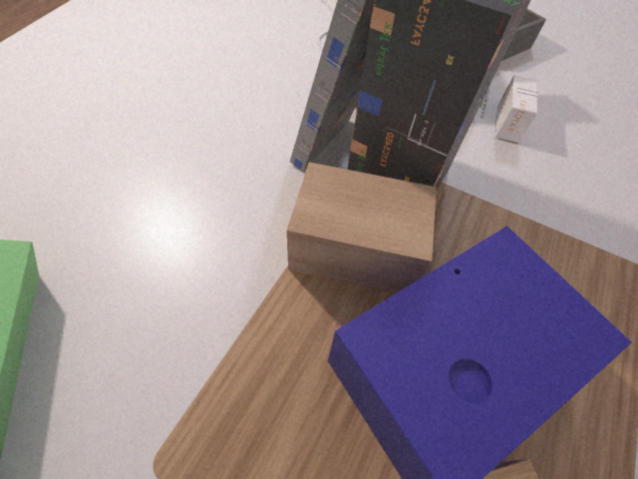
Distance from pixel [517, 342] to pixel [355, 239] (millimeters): 111 mm
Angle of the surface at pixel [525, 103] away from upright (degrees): 90°
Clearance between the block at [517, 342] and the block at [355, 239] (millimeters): 7 mm
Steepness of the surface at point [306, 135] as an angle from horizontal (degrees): 90°
